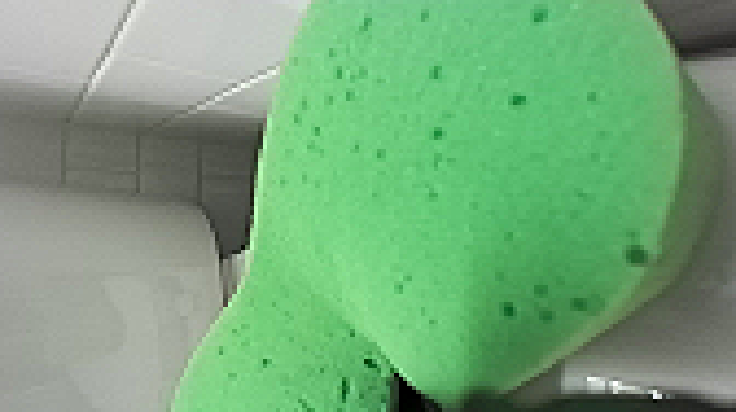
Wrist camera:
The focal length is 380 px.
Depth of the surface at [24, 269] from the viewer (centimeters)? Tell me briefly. The camera sees the surface at [24, 269] at a depth of 31.1 centimeters.
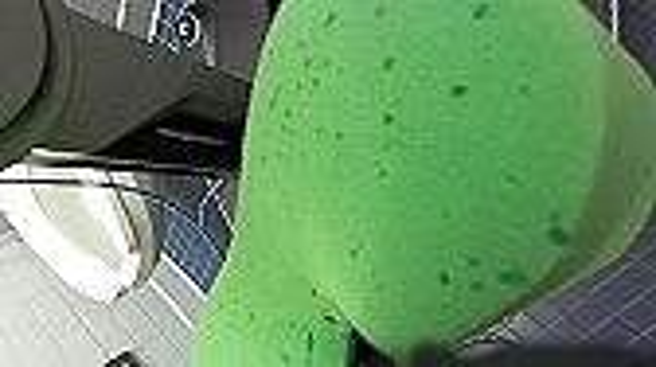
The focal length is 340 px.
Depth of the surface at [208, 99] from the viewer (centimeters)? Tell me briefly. The camera sees the surface at [208, 99] at a depth of 25.2 centimeters.
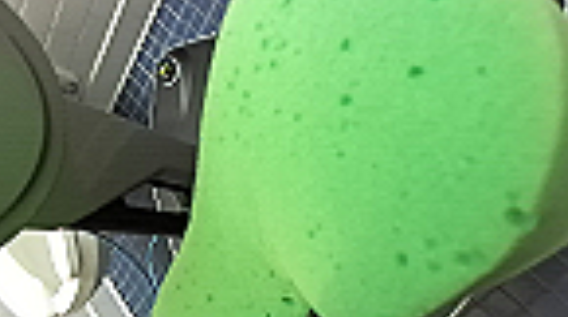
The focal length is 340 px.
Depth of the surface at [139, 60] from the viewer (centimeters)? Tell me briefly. The camera sees the surface at [139, 60] at a depth of 89.8 centimeters.
